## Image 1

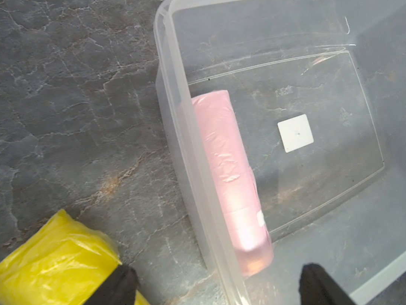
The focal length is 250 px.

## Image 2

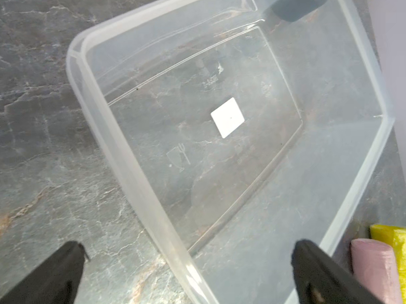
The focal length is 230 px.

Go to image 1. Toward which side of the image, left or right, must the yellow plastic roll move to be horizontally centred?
right

